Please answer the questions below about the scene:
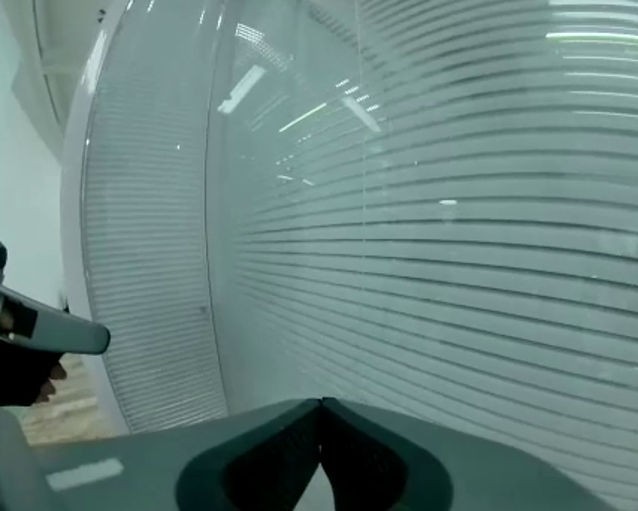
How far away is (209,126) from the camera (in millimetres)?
782

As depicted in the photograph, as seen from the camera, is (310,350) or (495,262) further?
(310,350)

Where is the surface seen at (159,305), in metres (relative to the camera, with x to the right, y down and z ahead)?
(-0.551, 0.157, 0.673)

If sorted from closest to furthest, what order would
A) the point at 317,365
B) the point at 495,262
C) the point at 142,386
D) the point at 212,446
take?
the point at 212,446 → the point at 495,262 → the point at 317,365 → the point at 142,386

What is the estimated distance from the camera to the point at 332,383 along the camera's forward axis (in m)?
0.373

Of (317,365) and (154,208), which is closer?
(317,365)

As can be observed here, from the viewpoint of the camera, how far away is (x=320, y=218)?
0.385 m

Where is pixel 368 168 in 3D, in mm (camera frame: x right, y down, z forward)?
(69, -125, 312)

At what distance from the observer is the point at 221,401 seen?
81.4 cm

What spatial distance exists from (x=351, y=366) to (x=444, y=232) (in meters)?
0.252

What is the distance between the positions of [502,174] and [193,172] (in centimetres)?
87.6

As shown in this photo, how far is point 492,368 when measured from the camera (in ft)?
0.619

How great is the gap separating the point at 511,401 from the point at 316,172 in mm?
429

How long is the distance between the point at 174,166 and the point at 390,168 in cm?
75.4

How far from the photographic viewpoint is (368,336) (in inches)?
12.47

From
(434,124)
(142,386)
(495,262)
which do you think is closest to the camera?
(495,262)

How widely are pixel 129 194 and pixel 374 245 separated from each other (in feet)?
2.520

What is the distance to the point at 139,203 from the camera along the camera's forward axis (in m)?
0.632

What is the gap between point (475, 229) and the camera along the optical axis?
0.211 metres

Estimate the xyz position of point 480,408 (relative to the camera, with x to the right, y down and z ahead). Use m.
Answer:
(0.190, 0.173, 0.191)

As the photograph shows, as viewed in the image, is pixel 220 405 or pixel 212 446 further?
pixel 220 405

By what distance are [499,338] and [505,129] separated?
217 mm

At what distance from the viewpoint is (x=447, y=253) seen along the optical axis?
0.770 ft
